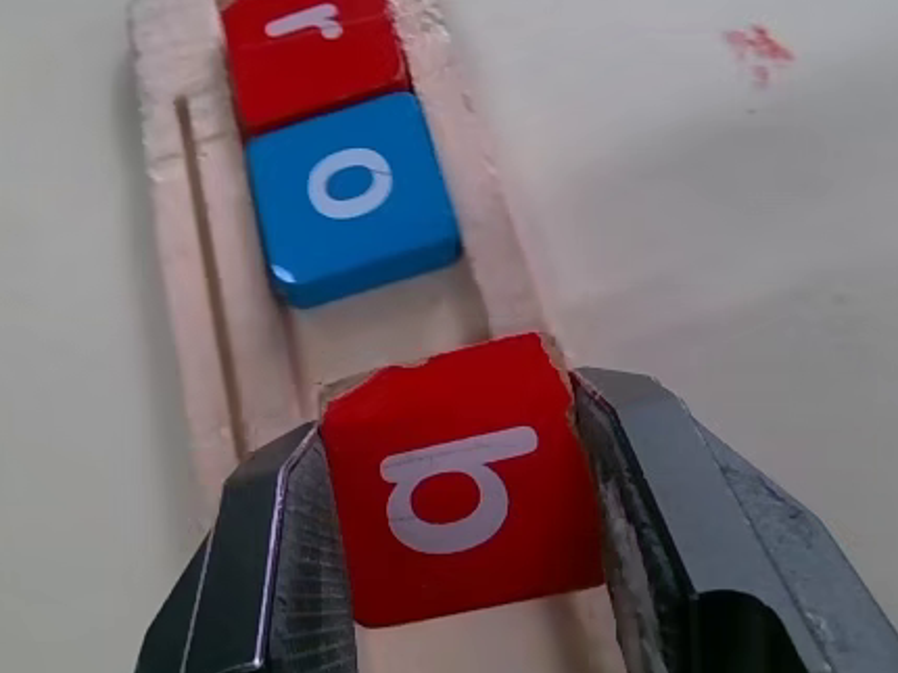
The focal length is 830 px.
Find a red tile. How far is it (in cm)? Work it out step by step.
Position in the image: (312, 40)
Opposite edges: (229, 68), (391, 19)
Size in pixels = sqrt((391 - 229)^2 + (68 - 19)^2) = 169 px
Physical size: about 3.0 cm
Depth = focal length * physical size / size in pixels = 830 * 3.0 / 169 = 14.7 cm
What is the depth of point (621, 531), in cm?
7.6
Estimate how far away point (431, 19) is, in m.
0.15
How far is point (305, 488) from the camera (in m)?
0.09
